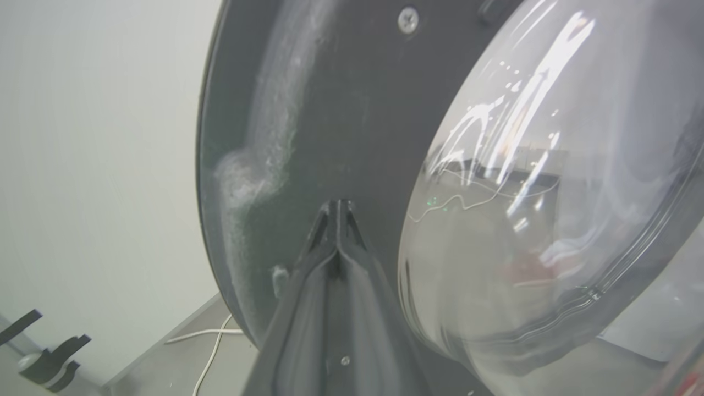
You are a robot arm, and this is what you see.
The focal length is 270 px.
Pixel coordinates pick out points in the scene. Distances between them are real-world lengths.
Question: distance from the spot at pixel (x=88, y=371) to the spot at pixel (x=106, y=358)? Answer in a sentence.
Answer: I get 3.9 cm.

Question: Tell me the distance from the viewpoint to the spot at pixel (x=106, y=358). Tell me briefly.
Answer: Close to 52.5 cm.

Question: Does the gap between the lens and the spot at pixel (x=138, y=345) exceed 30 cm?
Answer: Yes.

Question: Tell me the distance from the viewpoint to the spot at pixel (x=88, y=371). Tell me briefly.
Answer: Somewhere near 50.9 cm.

